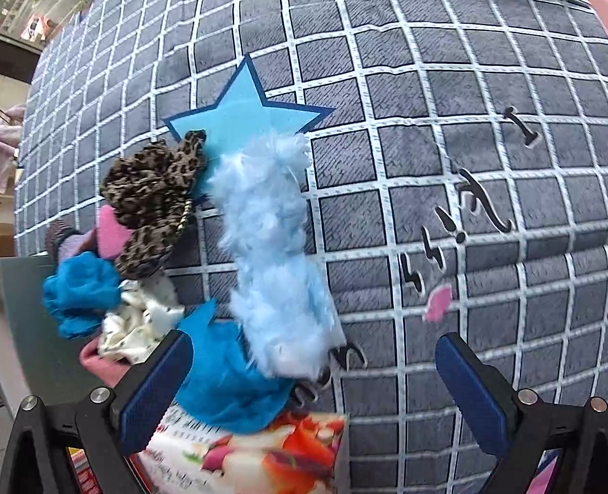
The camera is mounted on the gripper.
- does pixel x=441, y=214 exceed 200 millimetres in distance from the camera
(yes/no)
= No.
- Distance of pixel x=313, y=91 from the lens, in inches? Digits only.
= 6.9
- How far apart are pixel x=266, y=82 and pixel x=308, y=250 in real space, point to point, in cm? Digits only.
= 12.3
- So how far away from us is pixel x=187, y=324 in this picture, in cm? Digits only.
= 16.4
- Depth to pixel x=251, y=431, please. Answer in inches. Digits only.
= 6.0
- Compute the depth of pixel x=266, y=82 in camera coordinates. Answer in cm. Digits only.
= 18.5
